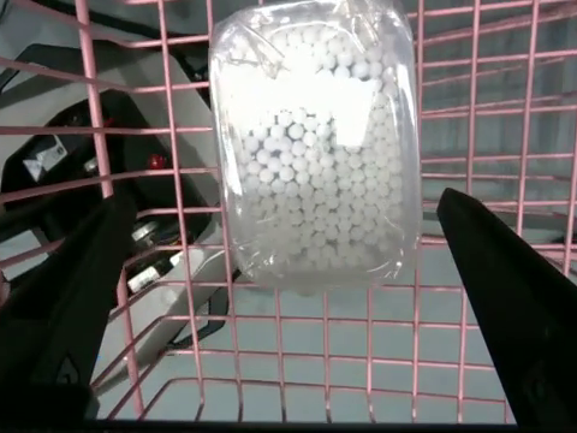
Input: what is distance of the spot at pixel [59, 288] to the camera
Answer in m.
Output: Judging by eye, the spot at pixel [59, 288] is 0.084 m from the camera.
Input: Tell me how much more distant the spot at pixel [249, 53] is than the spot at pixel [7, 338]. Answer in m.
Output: The difference in camera distance, the spot at pixel [249, 53] minus the spot at pixel [7, 338], is 0.052 m.
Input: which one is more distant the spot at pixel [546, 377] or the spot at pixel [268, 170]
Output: For the spot at pixel [546, 377] versus the spot at pixel [268, 170], the deeper object is the spot at pixel [268, 170].
